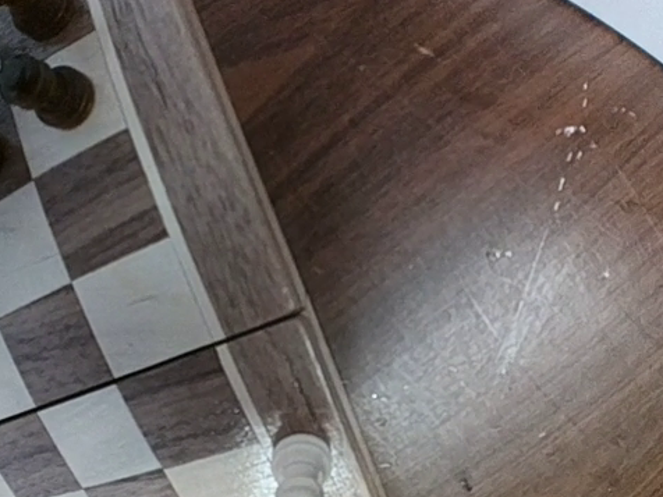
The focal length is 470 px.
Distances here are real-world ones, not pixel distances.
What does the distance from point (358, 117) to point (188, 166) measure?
5.2 cm

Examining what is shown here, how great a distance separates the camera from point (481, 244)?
139 millimetres

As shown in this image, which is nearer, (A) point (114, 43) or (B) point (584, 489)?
(A) point (114, 43)

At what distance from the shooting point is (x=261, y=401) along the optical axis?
0.379ft

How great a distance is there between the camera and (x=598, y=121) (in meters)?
0.14

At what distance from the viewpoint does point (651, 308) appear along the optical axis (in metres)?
0.14

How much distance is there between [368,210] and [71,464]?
119 mm

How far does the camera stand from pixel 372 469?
5.27 inches

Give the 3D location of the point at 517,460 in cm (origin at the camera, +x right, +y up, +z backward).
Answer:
(6.8, -7.5, -14.9)

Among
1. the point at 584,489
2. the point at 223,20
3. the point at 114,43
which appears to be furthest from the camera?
the point at 584,489

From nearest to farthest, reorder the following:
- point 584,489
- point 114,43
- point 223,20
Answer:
point 114,43
point 223,20
point 584,489

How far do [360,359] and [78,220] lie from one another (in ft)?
0.30

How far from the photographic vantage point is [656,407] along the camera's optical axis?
5.88 inches

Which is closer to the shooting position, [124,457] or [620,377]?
[124,457]

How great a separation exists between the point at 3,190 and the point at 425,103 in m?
0.12

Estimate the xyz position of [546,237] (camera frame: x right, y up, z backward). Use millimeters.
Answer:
(69, 4, -140)

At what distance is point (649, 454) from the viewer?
152 millimetres

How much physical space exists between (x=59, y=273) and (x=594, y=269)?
0.537 ft

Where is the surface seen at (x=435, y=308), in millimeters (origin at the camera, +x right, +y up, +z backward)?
(32, -18, -141)

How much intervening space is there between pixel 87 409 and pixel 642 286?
186 millimetres

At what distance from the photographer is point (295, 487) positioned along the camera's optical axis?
97 mm

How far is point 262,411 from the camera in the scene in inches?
4.56

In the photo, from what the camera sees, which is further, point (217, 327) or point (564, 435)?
point (564, 435)
